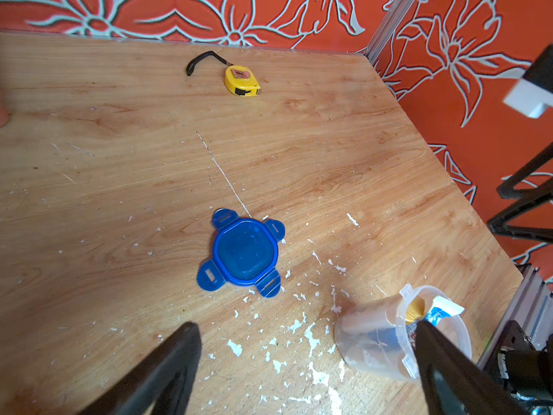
Query: I need the approach-axis distance from the fingertips to the blue lid @ [242, 263].
A: 18.7 inches B: 6.7 inches C: 11.2 inches
Result: B
Query: Exercise: find the lateral displacement from the fingertips to the blue lid @ [242, 263].
A: left by 3.3 inches B: right by 3.3 inches
Result: A
